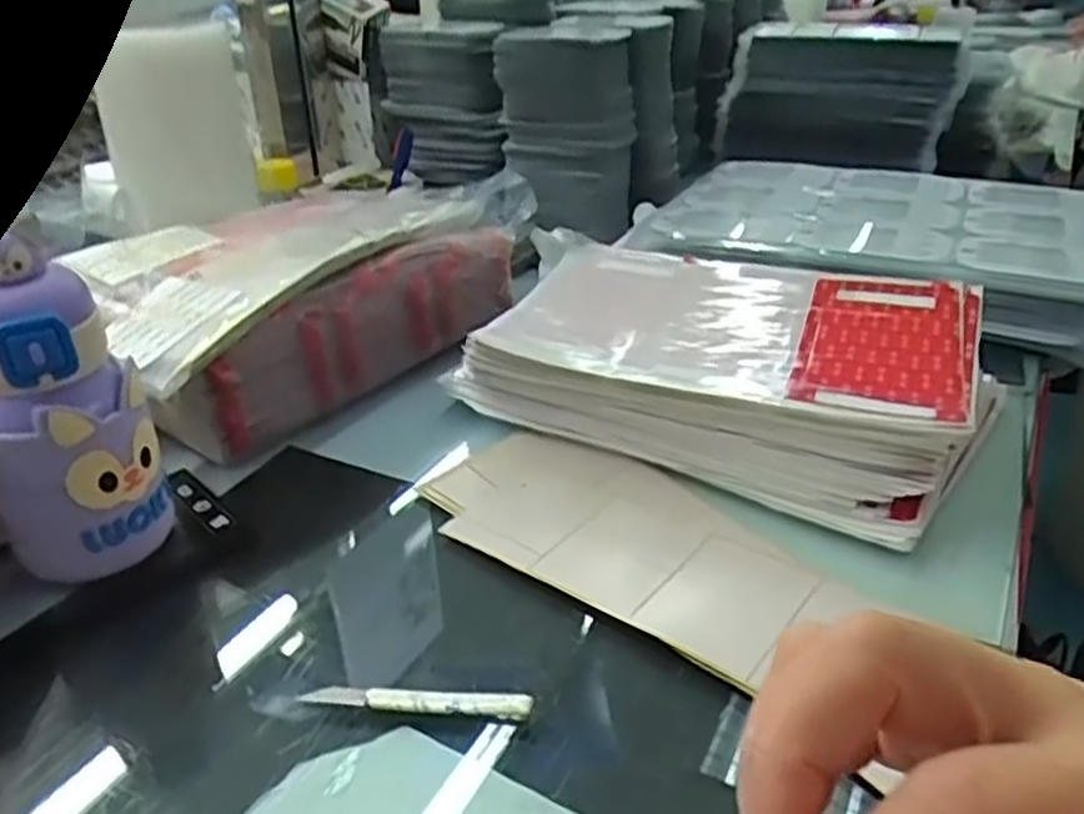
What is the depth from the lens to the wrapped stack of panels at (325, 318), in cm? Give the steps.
Edges: (96, 300), (535, 198)
Real span across the view ≈ 37.4 cm
Apparent span = √((535 − 96)² + (300 − 198)²) = 451 px
Focal length ≈ 870 px
Distance from the camera = focal length × real span ÷ apparent span = 870 × 37.4 ÷ 451 = 72.1 cm
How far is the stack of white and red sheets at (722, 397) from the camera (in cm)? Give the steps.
Edges: (536, 285), (985, 436)
Real span across the view ≈ 34.2 cm
Apparent span = √((985 − 536)² + (436 − 285)²) = 474 px
Distance from the camera = focal length × real span ÷ apparent span = 870 × 34.2 ÷ 474 = 62.8 cm
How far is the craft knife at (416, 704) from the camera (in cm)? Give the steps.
Edges: (298, 698), (533, 708)
Real span across the view ≈ 11.1 cm
Apparent span = √((533 − 298)² + (708 − 698)²) = 235 px
Distance from the camera = focal length × real span ÷ apparent span = 870 × 11.1 ÷ 235 = 41.1 cm
